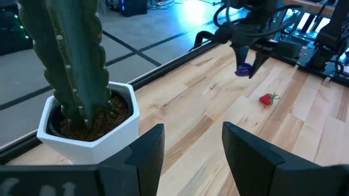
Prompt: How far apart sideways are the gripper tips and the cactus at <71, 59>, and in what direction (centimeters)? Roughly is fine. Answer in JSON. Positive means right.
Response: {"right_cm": -12}

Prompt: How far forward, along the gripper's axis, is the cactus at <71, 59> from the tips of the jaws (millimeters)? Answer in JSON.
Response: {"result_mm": 81}

